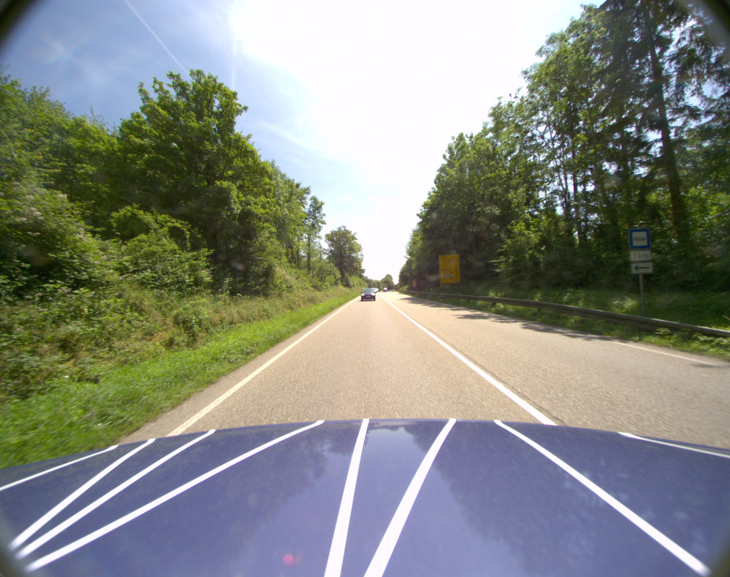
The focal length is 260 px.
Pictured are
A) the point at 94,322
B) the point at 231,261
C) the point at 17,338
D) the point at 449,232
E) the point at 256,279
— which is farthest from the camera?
the point at 449,232

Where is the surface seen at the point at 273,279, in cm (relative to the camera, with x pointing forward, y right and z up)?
(1838, -669, 82)

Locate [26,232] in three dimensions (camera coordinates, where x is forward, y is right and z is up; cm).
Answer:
(582, -772, 133)

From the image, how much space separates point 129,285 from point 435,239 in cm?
2920

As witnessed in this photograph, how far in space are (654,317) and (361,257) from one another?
68754 millimetres

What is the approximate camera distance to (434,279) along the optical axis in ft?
148

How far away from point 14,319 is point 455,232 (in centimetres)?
3317

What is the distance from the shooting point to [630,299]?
10561 mm

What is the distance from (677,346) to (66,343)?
526 inches

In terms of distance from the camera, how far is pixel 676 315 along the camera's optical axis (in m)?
8.36

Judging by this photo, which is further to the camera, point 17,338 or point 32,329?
point 32,329

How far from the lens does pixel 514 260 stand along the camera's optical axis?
2101cm

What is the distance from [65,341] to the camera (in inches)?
211

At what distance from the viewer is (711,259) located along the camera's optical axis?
944cm

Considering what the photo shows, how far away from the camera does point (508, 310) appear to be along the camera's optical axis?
48.0ft

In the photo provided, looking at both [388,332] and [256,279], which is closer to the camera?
[388,332]

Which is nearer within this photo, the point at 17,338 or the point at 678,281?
the point at 17,338

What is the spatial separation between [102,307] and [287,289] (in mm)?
13554

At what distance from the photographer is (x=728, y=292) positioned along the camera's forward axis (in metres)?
8.59

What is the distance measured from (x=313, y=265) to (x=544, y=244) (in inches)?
1344

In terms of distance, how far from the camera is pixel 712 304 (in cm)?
816

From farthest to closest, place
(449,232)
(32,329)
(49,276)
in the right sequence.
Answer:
(449,232)
(49,276)
(32,329)

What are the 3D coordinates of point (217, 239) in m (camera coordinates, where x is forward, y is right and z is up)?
(14.64, -8.53, 2.95)
